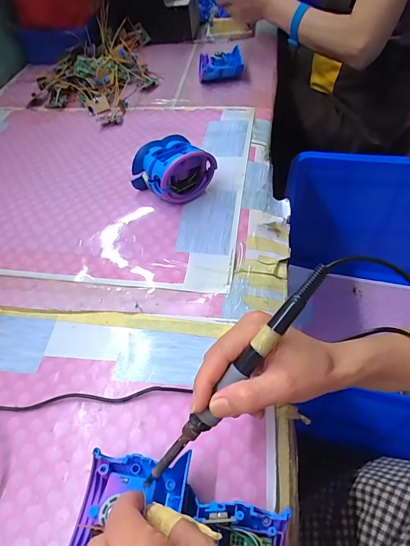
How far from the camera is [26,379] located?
36.2 cm

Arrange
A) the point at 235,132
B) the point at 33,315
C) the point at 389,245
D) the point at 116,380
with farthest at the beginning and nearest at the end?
the point at 389,245 → the point at 235,132 → the point at 33,315 → the point at 116,380

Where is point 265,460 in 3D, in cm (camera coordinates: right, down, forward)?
(5.2, 16.2, 30.2)

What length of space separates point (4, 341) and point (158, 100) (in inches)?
20.84

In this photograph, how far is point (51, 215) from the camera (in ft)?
1.599

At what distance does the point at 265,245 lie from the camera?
0.447m

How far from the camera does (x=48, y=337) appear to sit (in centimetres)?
39.0

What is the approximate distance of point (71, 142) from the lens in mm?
614

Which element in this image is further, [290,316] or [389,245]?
[389,245]

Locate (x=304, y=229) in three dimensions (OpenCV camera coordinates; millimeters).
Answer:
(250, -110, 877)

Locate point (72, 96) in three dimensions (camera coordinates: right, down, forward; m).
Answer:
(-0.264, -0.351, 0.696)

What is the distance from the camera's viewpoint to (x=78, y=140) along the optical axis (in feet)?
2.022

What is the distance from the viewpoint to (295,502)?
28.7 cm

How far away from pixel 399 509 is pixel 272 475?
0.648ft

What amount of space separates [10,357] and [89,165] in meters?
0.324

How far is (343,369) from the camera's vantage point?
26.8cm

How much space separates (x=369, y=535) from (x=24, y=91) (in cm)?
94.3

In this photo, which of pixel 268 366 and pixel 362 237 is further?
pixel 362 237

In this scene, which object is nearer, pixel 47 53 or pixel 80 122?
pixel 80 122

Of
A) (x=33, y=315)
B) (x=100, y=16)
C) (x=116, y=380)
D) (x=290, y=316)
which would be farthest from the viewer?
(x=100, y=16)

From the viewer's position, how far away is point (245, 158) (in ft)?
1.772

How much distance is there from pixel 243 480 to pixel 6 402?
24.1 centimetres

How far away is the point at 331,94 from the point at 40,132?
2.151 ft
